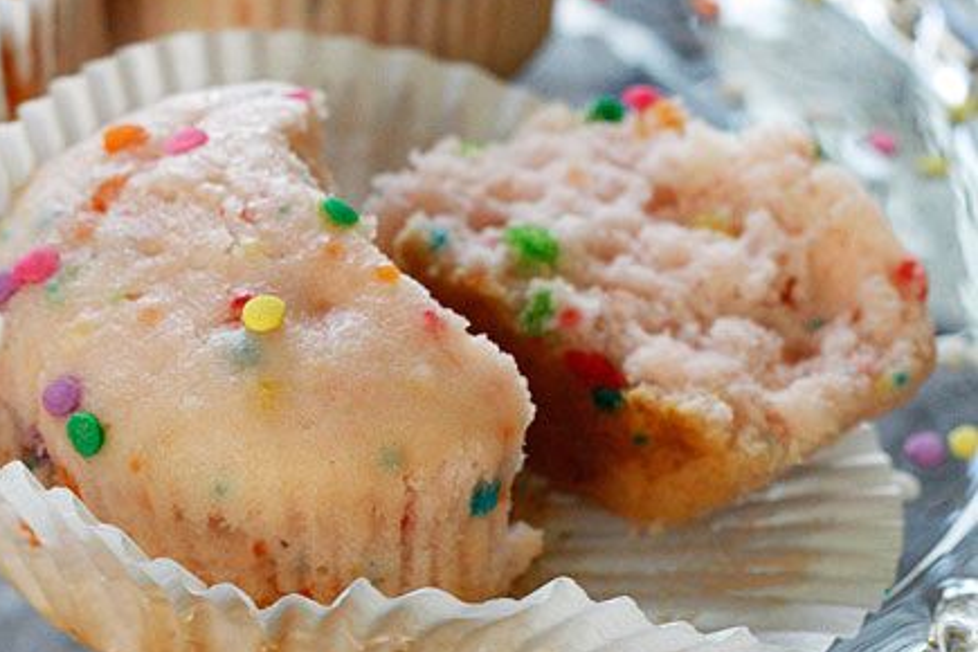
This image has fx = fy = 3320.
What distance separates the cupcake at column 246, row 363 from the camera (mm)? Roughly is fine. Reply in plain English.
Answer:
I'd say 321 mm.
